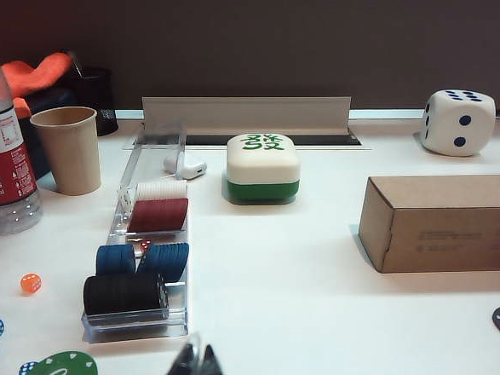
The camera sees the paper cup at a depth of 0.43 metres.
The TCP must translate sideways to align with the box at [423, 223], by 0.17 metres to the right.
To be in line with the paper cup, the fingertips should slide 0.18 metres to the left.
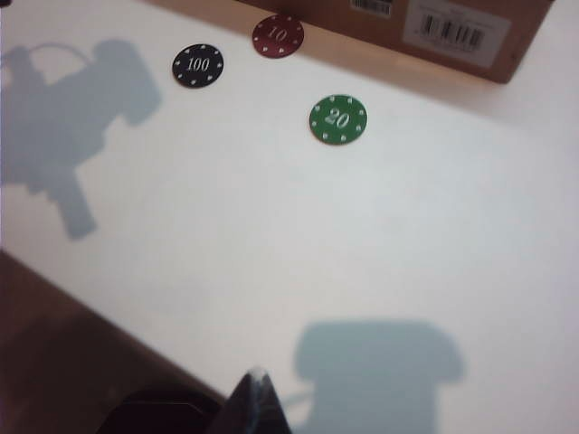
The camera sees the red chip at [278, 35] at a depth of 0.30 metres.
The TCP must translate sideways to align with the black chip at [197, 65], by 0.07 metres to the left.
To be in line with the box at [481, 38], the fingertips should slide 0.12 metres to the right.
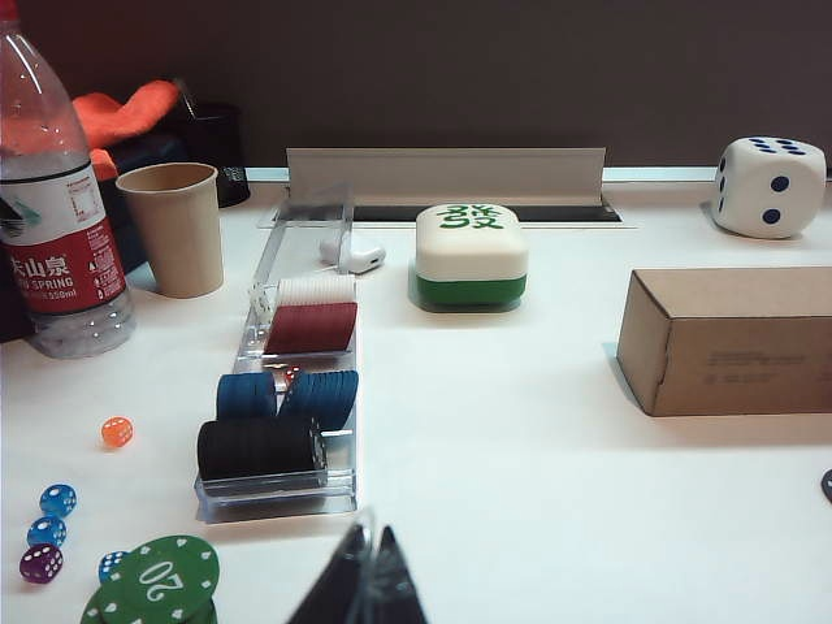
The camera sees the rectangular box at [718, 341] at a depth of 0.33 metres.
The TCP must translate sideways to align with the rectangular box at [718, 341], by 0.17 metres to the right.
